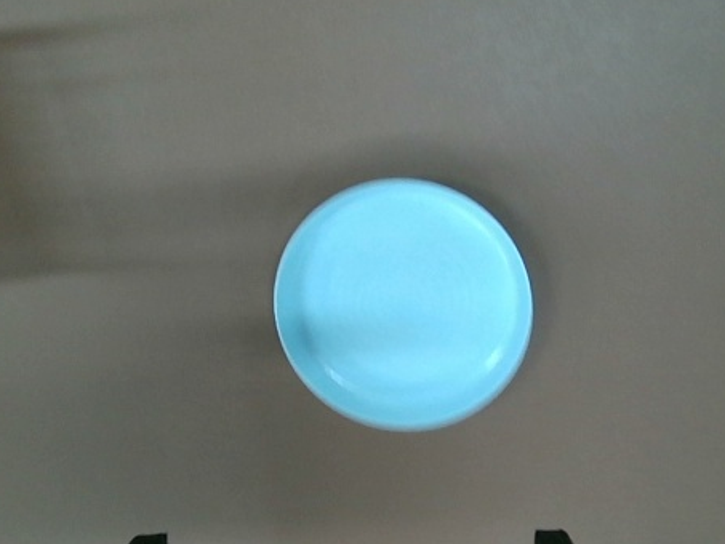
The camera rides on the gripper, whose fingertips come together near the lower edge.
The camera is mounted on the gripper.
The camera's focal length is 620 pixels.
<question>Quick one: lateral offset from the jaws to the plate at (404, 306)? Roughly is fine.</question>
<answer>2 centimeters right, roughly.</answer>
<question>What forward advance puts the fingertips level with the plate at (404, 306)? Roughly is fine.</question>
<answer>About 30 centimeters along the axis.</answer>
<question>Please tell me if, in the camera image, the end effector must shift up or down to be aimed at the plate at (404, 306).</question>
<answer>I'd say up.</answer>
